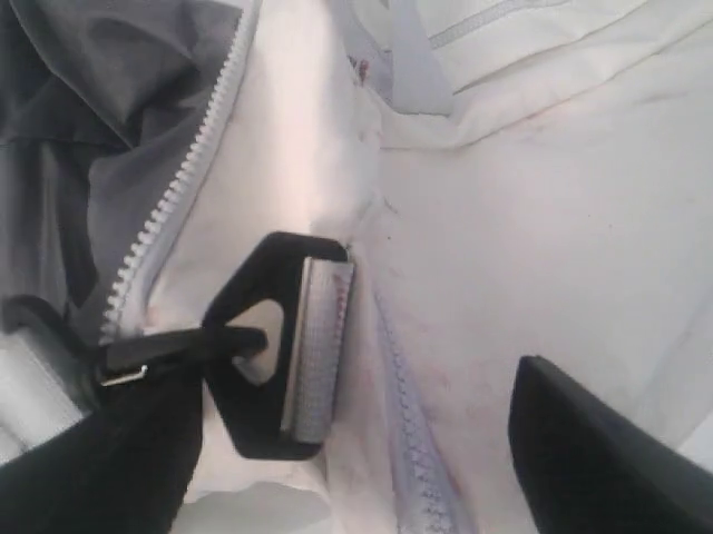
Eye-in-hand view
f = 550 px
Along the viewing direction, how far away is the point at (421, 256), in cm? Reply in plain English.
The camera sees the point at (421, 256) at a depth of 25.6 cm.
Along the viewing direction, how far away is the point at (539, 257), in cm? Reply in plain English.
The camera sees the point at (539, 257) at a depth of 27.1 cm.
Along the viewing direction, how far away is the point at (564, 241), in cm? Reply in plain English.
The camera sees the point at (564, 241) at a depth of 27.6 cm.
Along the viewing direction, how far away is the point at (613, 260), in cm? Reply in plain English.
The camera sees the point at (613, 260) at a depth of 28.1 cm.
